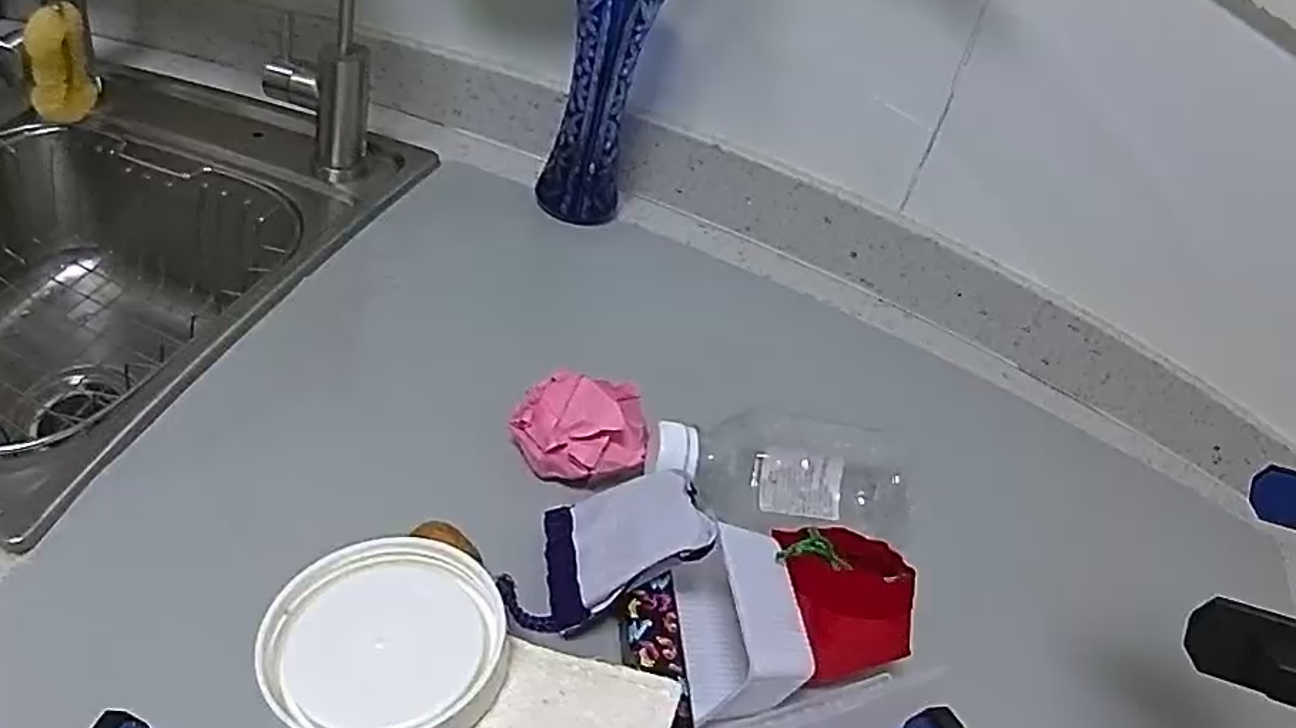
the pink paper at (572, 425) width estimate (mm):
62
